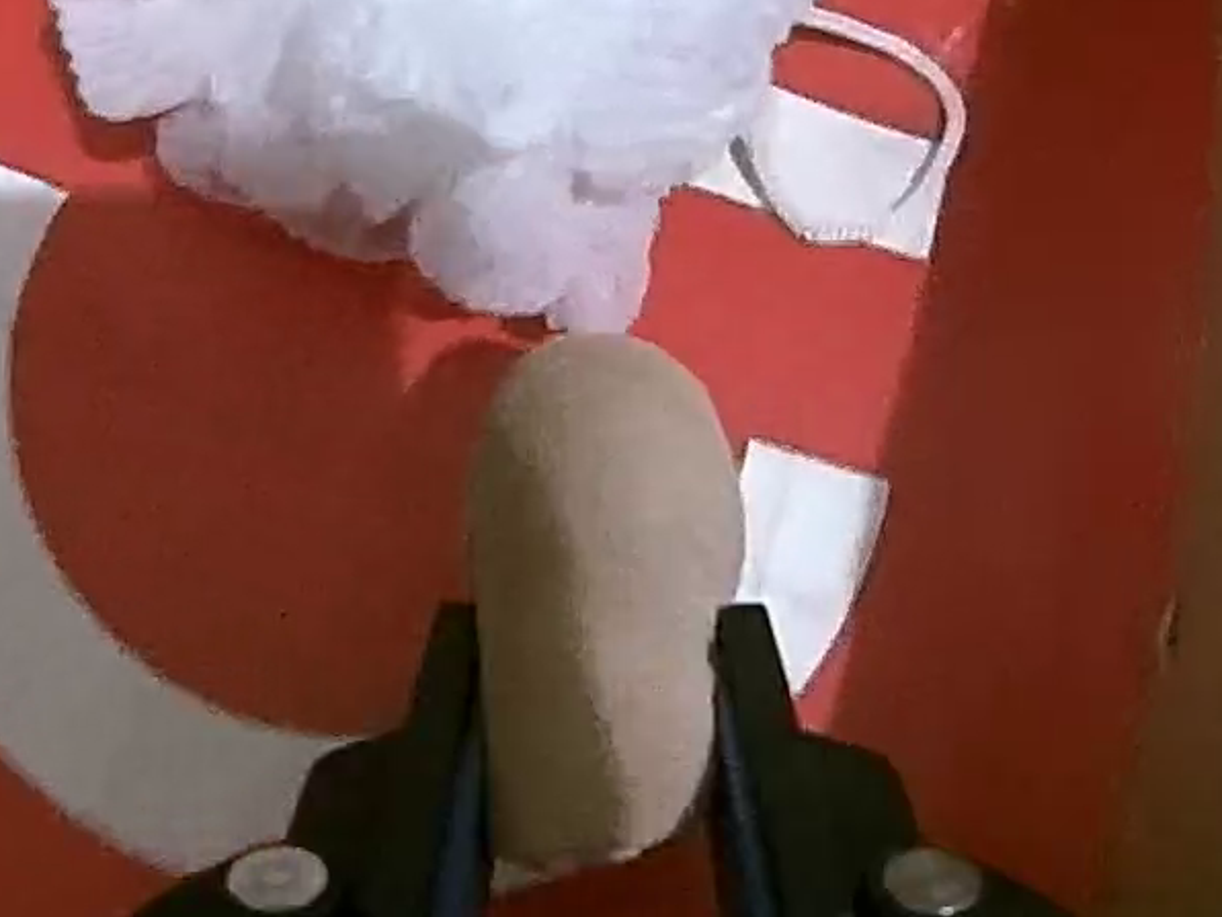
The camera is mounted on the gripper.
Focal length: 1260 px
will need to grip the beige round sponge, how wide is it
[metres] Digits only.
Answer:
0.023
Camera-to-beige round sponge range? [metres] Digits only.
Answer:
0.110
